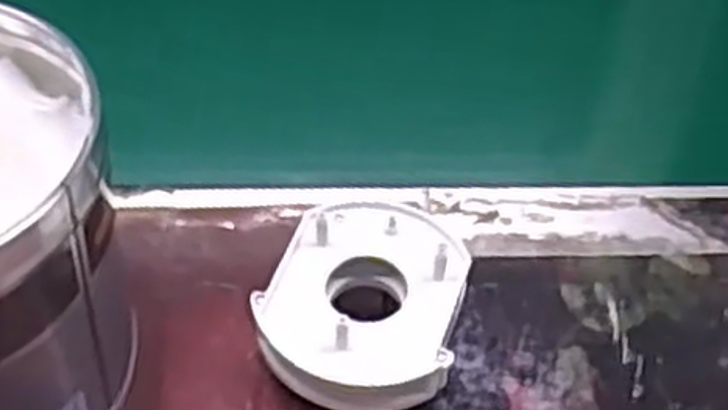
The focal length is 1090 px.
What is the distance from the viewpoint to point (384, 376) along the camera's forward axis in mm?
329

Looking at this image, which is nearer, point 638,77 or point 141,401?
point 141,401

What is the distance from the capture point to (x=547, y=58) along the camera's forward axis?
0.99 metres

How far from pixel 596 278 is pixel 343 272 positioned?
101mm

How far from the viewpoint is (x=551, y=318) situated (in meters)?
0.39

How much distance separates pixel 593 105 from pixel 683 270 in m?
0.64

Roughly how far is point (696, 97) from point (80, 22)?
52.8 centimetres

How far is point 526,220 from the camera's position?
1.381 ft

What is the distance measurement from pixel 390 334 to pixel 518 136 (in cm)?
72.0

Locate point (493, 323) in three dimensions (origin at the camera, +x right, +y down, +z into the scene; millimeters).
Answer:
(45, 41, 383)

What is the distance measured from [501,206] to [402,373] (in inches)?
4.53

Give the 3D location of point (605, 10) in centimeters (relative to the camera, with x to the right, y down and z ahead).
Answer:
(21.2, -17.1, 97.8)

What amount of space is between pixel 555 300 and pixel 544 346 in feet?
0.07

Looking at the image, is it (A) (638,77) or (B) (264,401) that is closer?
(B) (264,401)

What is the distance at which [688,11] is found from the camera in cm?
93.6

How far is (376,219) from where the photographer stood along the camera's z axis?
36.3cm

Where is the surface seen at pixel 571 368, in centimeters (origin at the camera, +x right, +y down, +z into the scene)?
(6.9, 5.5, 37.0)

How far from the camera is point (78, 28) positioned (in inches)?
31.99

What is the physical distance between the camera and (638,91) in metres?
1.00

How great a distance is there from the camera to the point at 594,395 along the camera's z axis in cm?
36.3
